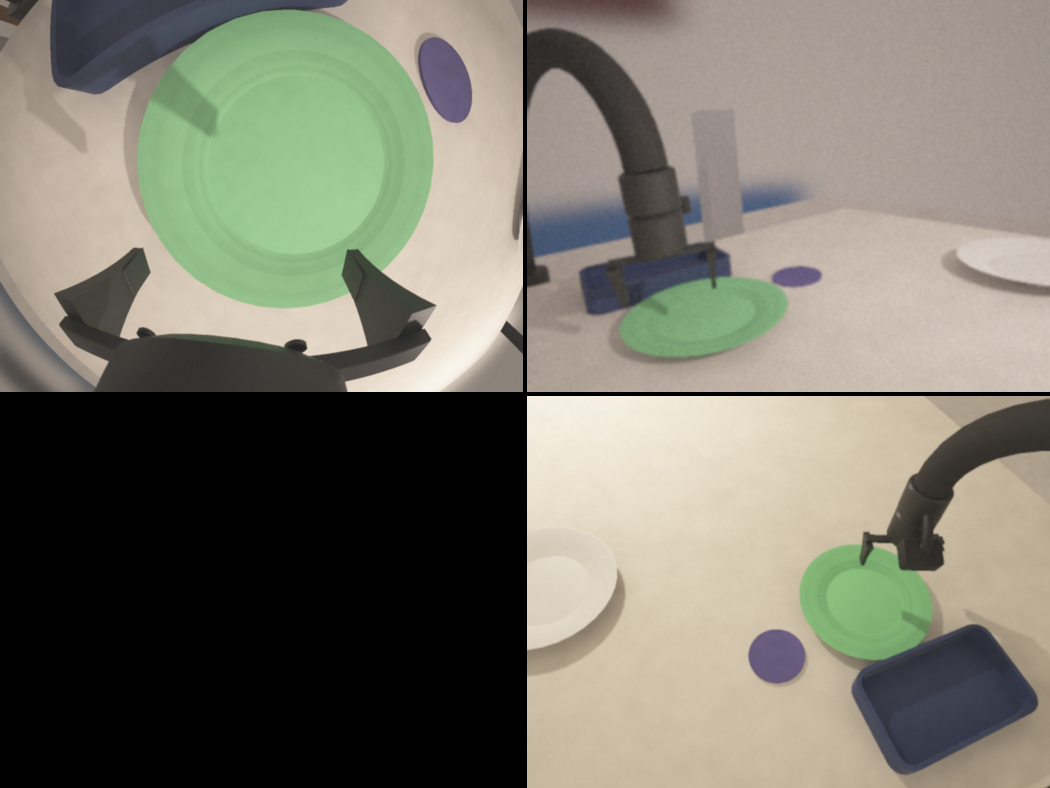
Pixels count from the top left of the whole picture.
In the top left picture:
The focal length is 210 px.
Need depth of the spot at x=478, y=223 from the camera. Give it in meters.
0.176 m.
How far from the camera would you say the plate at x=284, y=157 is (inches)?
5.6 in.
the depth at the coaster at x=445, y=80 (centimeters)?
12.8 cm.
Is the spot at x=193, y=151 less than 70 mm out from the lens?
No.
